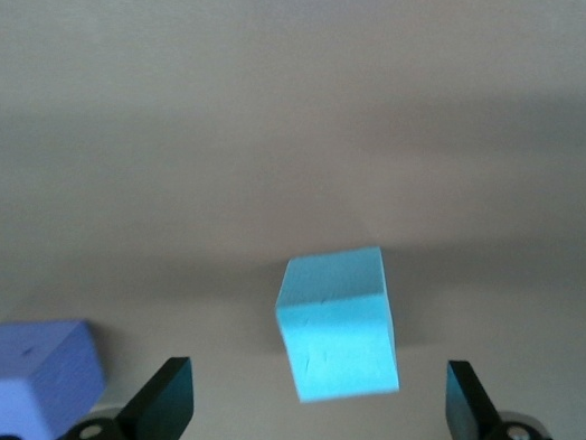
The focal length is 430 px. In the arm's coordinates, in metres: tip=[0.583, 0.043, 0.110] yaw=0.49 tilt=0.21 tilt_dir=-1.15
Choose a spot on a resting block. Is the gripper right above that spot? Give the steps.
Resting block: pixel (332, 302)
Going straight down, the gripper lands at: (333, 261)
Offset right in the picture ≈ 0.001 m
Offset up in the picture ≈ -0.006 m
Picture right, in the arm's axes = (cos(yaw), sin(yaw)) = (cos(0.49), sin(0.49)) = (0.882, 0.471)
Picture up, in the arm's axes = (-sin(yaw), cos(yaw)) = (-0.471, 0.882)
Move = offset right × picture right + offset up × picture up = 0.001 × (0.882, 0.471) + (-0.006) × (-0.471, 0.882) = (0.004, -0.005) m
Target = tip + move = (0.583, 0.043) + (0.004, -0.005) = (0.587, 0.038) m
Length of the move = √(0.004² + (-0.005)²) = 0.006 m
Lined up (within 0.02 m)? 0.006 < 0.02, so yes
